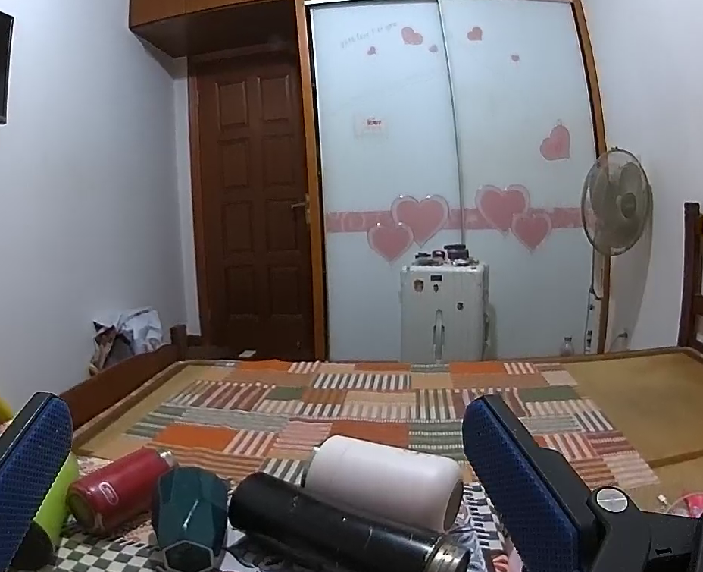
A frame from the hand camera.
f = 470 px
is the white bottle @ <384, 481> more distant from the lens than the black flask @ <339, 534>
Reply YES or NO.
YES

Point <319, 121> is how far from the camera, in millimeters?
2317 mm

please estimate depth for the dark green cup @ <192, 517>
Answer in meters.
0.340 m

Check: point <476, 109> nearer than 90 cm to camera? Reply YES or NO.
NO

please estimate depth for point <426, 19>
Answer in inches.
85.6 in

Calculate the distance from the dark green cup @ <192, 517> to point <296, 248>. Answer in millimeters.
2688 mm

